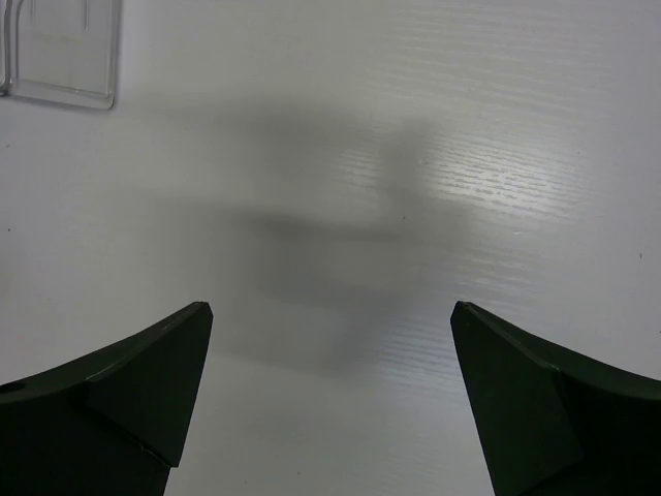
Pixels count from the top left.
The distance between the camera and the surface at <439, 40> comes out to 19 cm.
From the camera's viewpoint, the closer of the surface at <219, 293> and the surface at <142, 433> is the surface at <142, 433>.
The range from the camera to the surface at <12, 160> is 24 cm.
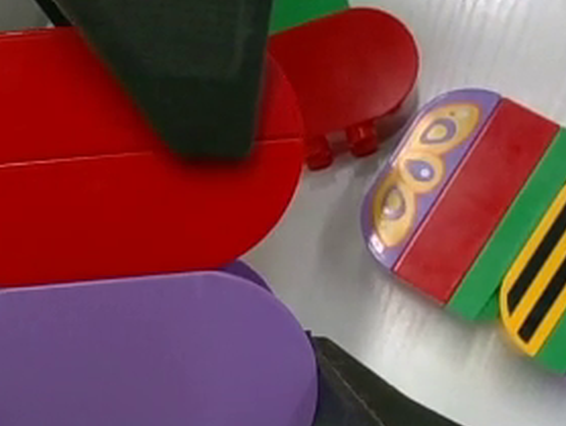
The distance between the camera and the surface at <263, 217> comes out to 12 cm.
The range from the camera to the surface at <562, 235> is 25 cm.
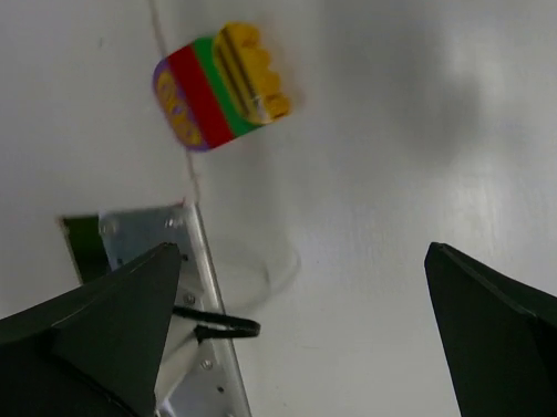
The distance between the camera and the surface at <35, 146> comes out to 35 cm.
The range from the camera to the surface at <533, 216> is 26 cm.
